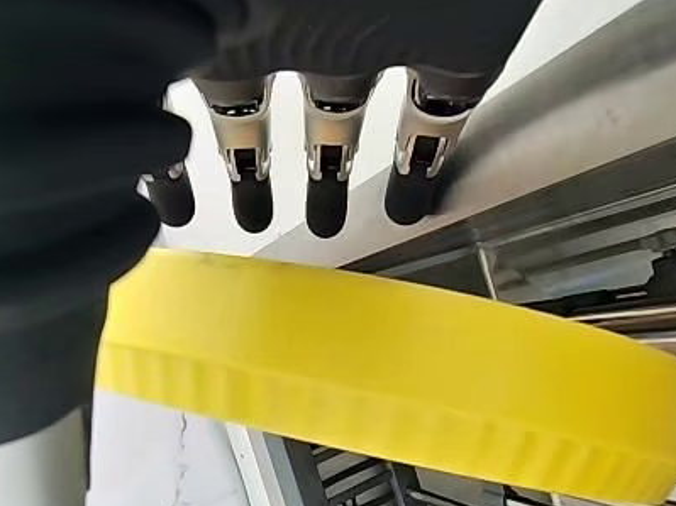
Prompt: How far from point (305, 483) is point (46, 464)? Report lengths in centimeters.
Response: 26.4

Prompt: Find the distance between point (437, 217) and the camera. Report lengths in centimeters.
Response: 18.1

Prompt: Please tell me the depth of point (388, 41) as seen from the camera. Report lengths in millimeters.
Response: 86

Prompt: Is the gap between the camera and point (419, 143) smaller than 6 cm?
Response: No.

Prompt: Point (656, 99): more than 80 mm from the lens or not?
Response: Yes.

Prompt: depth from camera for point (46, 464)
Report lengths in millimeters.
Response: 61

